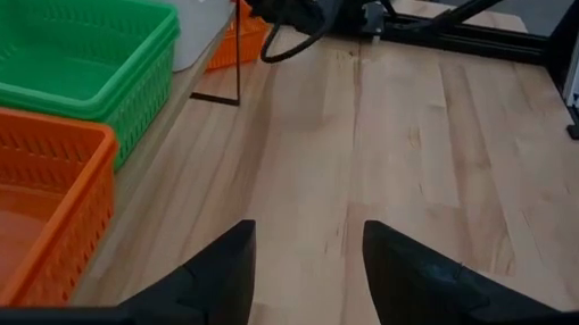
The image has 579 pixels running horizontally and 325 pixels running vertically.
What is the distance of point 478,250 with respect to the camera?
41.0 centimetres

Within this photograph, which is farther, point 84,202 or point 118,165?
point 118,165

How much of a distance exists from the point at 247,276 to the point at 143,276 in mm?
309

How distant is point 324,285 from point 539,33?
686 millimetres

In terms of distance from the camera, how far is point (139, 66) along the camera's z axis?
227 millimetres

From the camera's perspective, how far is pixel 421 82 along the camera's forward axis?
61.5 centimetres

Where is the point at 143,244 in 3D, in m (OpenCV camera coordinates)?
(-0.151, 0.086, 0.376)

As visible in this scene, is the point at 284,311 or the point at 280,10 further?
the point at 280,10

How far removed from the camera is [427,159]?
497mm

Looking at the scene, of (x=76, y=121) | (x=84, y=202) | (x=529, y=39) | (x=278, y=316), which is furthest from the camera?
(x=529, y=39)

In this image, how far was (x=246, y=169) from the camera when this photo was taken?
0.455 m

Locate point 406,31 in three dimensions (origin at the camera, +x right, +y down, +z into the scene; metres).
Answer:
(0.212, -0.238, 0.680)

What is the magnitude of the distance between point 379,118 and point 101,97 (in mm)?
420

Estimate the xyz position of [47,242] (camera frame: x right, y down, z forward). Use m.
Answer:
(-0.096, 0.032, 0.142)

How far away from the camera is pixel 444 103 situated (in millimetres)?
581

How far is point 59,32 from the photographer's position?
294mm

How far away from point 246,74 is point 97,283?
371 millimetres

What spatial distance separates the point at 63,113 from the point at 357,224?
31.5cm

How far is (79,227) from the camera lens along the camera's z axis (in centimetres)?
17.0

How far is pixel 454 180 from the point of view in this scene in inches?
18.80

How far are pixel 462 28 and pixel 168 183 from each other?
60.9 centimetres

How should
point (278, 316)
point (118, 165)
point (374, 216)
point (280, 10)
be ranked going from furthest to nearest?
point (280, 10)
point (374, 216)
point (278, 316)
point (118, 165)

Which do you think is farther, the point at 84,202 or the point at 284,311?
the point at 284,311
